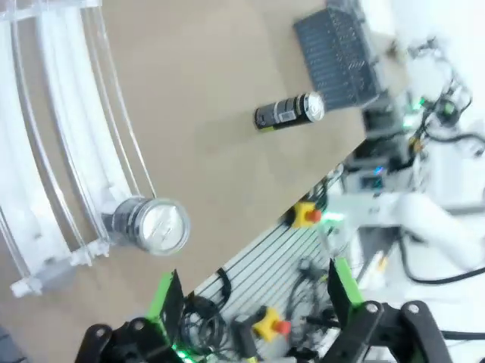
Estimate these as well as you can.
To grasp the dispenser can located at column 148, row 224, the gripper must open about 0.051 metres.
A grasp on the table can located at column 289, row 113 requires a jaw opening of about 0.053 metres.
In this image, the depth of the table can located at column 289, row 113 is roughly 0.496 metres.
